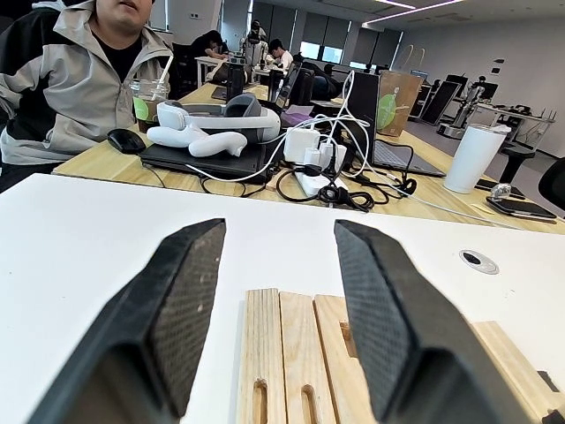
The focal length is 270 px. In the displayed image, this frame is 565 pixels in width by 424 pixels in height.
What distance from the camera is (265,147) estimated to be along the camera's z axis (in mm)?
690

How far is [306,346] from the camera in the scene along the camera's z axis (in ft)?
0.780

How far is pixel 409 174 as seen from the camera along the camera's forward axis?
819 mm

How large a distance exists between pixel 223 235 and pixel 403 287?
0.062m

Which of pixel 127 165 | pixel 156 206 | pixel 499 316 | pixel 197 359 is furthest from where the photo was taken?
pixel 127 165

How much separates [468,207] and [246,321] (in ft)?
2.139

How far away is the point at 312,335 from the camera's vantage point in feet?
0.815

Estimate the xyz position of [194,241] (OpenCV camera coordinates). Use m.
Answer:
(-0.024, 0.006, 0.074)

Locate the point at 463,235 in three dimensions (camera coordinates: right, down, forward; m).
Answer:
(0.352, 0.032, 0.516)

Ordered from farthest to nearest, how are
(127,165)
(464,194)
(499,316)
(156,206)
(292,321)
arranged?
(464,194) → (127,165) → (156,206) → (499,316) → (292,321)

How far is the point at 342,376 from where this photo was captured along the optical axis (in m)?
0.219

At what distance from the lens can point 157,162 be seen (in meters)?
0.546

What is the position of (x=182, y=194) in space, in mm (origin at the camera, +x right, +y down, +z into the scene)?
(-175, -42, 477)

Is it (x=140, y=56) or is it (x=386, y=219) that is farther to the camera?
(x=140, y=56)

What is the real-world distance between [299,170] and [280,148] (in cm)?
11.6

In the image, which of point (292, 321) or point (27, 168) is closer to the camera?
point (292, 321)

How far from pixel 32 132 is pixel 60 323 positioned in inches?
31.82

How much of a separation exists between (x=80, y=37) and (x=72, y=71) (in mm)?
93

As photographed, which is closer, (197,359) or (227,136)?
(197,359)

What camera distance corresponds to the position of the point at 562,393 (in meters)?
0.246

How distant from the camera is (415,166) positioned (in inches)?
33.71

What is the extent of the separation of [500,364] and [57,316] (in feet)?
1.381

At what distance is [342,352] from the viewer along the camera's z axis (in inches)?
9.35
